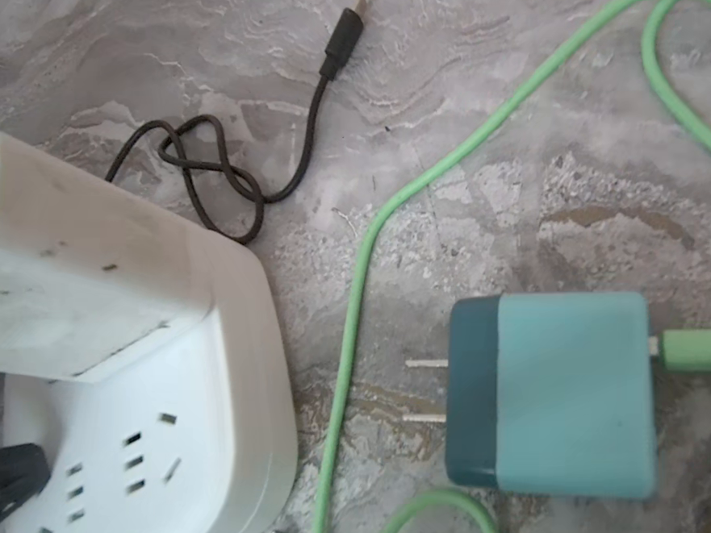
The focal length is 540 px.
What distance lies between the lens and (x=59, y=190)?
0.137 meters

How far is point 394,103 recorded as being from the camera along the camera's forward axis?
187mm

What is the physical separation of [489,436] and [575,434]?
1.9 cm

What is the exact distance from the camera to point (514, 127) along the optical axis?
16.0 cm

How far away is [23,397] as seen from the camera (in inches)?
7.97

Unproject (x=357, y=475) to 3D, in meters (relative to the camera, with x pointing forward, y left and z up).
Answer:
(0.161, -0.002, -0.058)

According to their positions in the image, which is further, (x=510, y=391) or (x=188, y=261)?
(x=188, y=261)

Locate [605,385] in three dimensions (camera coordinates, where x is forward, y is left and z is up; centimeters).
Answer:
(10.5, -5.2, -2.3)

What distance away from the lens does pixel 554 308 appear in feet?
0.376

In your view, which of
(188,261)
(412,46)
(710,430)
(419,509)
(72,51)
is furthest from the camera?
(72,51)

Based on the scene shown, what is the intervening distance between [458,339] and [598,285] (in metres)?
0.042

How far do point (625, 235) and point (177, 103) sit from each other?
19.6cm

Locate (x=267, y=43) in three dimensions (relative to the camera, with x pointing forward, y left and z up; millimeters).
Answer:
(230, 33, 84)

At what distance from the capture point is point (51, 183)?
135 mm

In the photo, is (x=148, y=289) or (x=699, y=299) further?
(x=148, y=289)

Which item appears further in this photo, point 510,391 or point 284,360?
point 284,360

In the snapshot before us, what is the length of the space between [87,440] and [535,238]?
145 millimetres

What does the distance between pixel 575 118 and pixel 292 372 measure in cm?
11.5

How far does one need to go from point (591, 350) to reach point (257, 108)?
6.38 inches

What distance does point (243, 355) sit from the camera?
0.166m

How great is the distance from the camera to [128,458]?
0.168 metres

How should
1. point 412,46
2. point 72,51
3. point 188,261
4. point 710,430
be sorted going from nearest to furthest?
point 710,430
point 188,261
point 412,46
point 72,51

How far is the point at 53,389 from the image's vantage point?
0.195 meters
